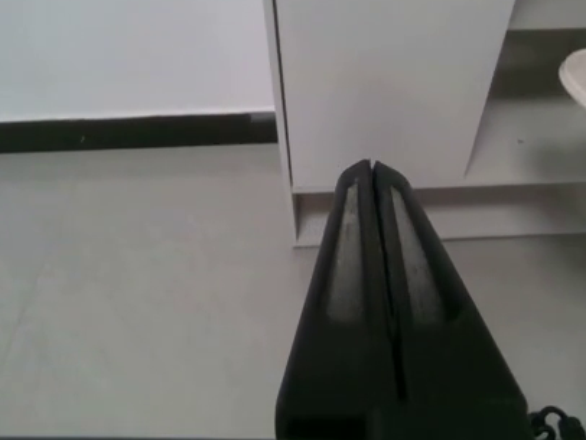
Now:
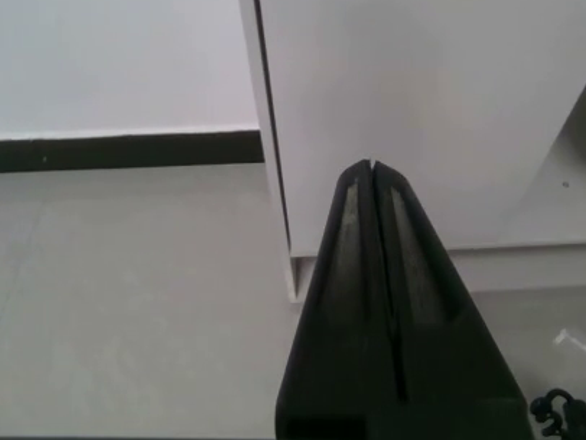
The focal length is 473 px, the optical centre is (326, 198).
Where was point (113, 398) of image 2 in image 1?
[144, 322]
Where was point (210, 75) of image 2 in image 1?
[226, 61]
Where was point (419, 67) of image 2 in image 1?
[386, 15]
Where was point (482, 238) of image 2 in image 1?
[449, 177]
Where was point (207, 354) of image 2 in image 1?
[223, 288]
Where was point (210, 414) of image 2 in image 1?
[226, 333]
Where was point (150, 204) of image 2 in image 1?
[173, 174]
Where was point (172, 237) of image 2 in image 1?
[192, 199]
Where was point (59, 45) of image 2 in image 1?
[106, 35]
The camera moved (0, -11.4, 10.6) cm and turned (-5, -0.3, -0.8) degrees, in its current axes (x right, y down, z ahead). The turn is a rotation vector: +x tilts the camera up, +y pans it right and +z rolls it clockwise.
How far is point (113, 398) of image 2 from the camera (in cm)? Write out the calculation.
In image 1: (144, 322)
Lens distortion: small
Corrected for the turn = (144, 322) rotated by (5, 0.3, 0.8) degrees = (149, 276)
Shift in y = 276 - 398 = -122 px
Pixels from centre = 276 - 198 = 78 px
Depth = (focal length * move down - pixels from centre * move ahead) / shift = (473 * (-11.4) - 78 * 10.6) / (-122) = (-5392.2 - 826.8) / (-122) = -6219 / (-122) = 51.0 cm
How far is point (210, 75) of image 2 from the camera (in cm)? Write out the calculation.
In image 1: (226, 61)
Lens distortion: small
Corrected for the turn = (226, 61) rotated by (5, 0.3, 0.8) degrees = (228, 14)
Shift in y = 14 - 75 = -61 px
Pixels from centre = 14 - 198 = -184 px
Depth = (focal length * move down - pixels from centre * move ahead) / shift = (473 * (-11.4) - (-184) * 10.6) / (-61) = (-5392.2 - (-1950.4)) / (-61) = -3441.8 / (-61) = 56.4 cm
